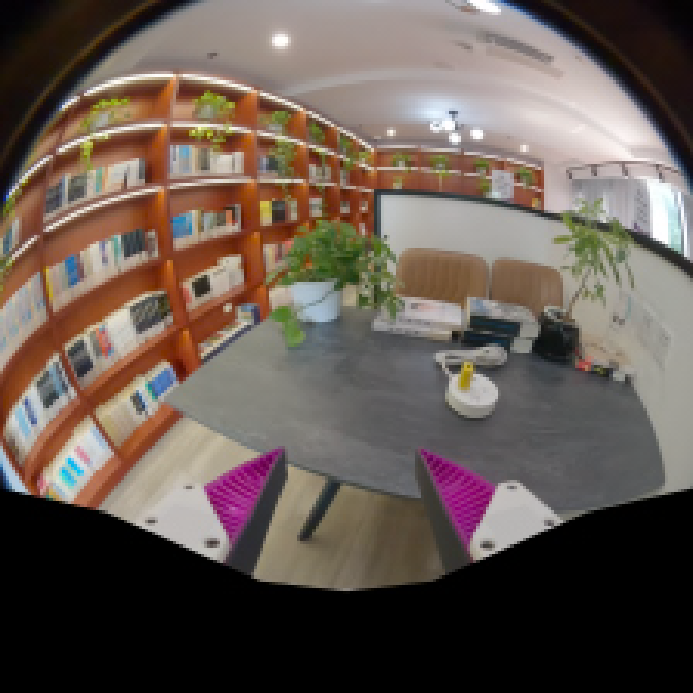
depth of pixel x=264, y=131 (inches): 63.6
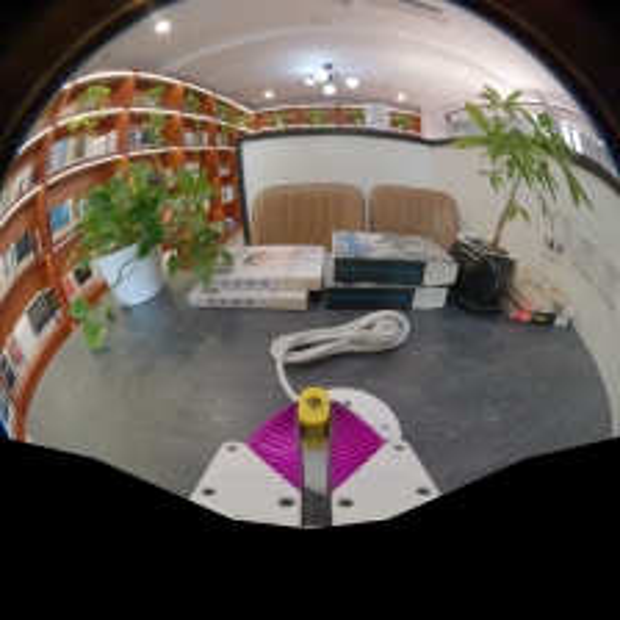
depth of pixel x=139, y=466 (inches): 6.2
